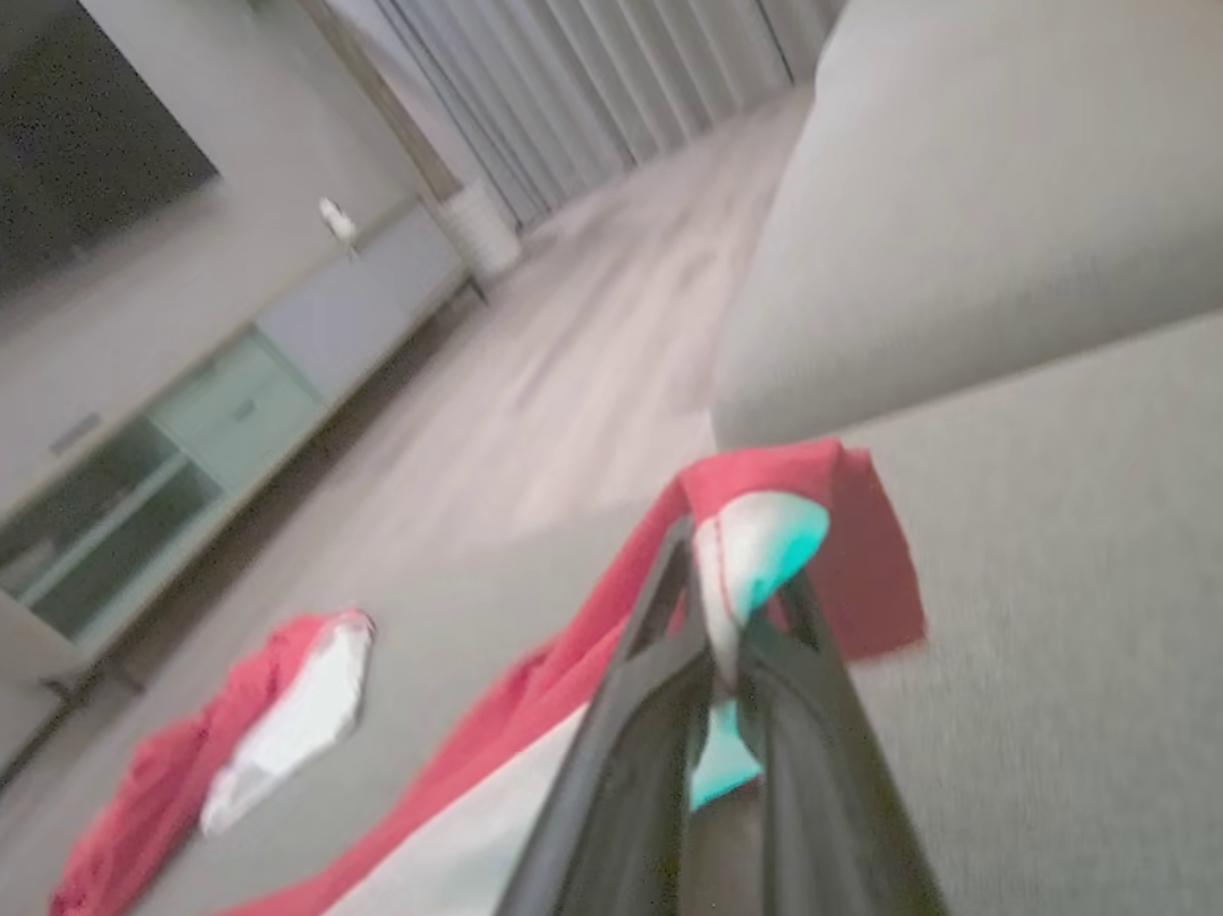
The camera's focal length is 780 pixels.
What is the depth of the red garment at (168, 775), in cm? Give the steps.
True size ≈ 5.3 cm
Endpoints: (135, 753), (204, 800)
Size in pixels = √((204 − 135)² + (800 − 753)²) = 83 px
Distance = focal length × true size / size in pixels = 780 × 5.3 / 83 = 49.8 cm
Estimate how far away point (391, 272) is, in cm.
292.0
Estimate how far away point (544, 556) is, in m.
0.53
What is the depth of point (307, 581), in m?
1.88
